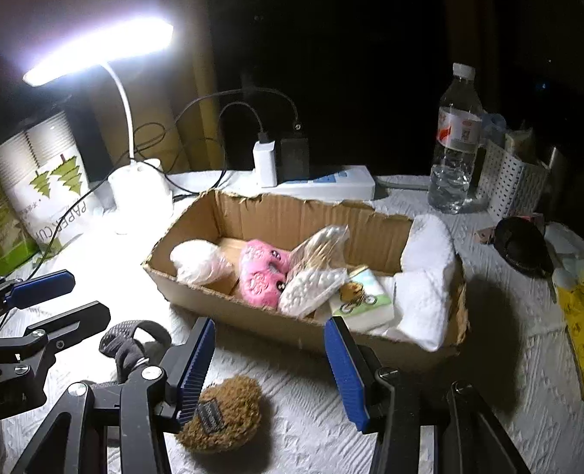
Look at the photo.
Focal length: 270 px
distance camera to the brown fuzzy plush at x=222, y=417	14.2 cm
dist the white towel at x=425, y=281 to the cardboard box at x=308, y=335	9.6 cm
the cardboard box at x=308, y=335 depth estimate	17.5 cm
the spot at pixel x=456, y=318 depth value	16.1 cm
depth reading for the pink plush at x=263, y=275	23.3 cm
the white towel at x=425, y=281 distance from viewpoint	18.1 cm
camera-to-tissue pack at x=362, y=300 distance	19.5 cm
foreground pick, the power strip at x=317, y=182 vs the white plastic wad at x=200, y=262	The white plastic wad
